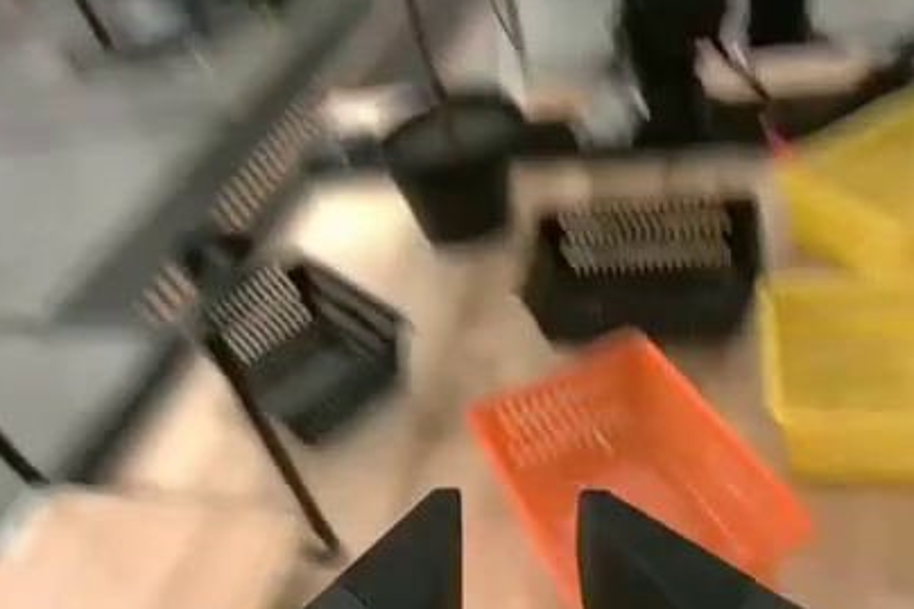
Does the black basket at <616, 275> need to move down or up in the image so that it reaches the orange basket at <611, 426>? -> Down
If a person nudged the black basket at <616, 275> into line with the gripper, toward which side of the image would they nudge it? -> Left
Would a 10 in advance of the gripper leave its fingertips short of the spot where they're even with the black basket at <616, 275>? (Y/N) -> Y
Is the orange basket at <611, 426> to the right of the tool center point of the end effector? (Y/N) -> Y
